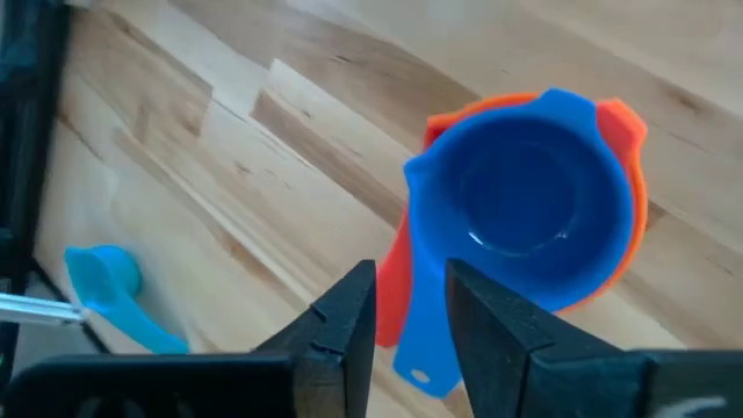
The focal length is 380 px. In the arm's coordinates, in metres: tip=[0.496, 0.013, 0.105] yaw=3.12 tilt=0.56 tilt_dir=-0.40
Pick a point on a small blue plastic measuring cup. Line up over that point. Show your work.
Small blue plastic measuring cup: pixel (519, 186)
Spot straight below the gripper: (483, 228)
Error right in the picture ≈ 0.015 m
Error up in the picture ≈ 0.020 m
Picture right, in the arm's axes = (cos(yaw), sin(yaw)) = (cos(3.12), sin(3.12)) = (-1.000, 0.022)
Picture up, in the arm's axes = (-sin(yaw), cos(yaw)) = (-0.022, -1.000)
Move = error right × picture right + error up × picture up = 0.015 × (-1.000, 0.022) + 0.020 × (-0.022, -1.000) = (-0.015, -0.020) m
Goal = tip + move = (0.496, 0.013) + (-0.015, -0.020) = (0.481, -0.007) m
Distance to move = √((-0.015)² + (-0.020)²) = 0.025 m
Lined up to begin with (within 0.02 m)? 0.025 ≥ 0.02, so no
